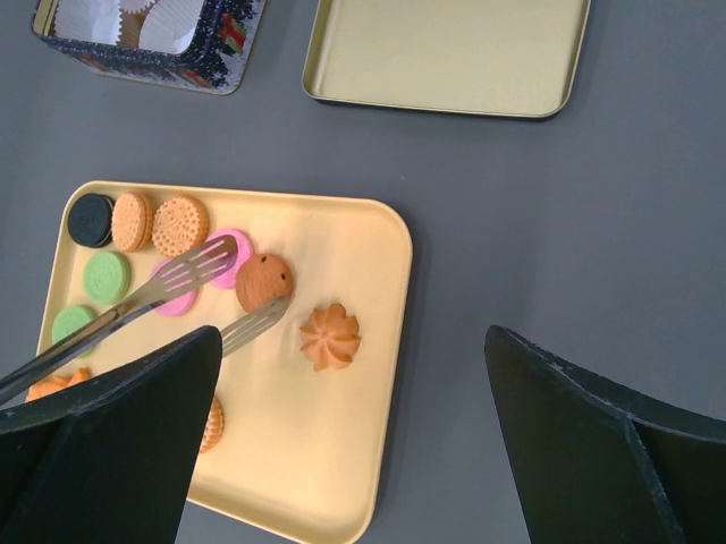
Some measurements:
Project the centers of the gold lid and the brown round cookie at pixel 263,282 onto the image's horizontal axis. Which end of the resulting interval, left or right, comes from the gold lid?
right
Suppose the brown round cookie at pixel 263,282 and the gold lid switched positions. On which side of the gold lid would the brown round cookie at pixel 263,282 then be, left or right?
right
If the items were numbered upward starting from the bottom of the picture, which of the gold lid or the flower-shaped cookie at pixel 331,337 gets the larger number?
the gold lid
